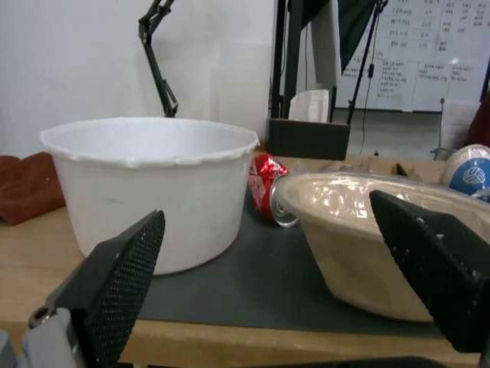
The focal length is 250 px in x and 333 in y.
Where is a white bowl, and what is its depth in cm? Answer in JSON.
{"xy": [123, 167], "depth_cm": 18.4}
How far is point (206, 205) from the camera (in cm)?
22.3
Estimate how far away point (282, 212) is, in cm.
32.2
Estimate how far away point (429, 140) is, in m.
2.888
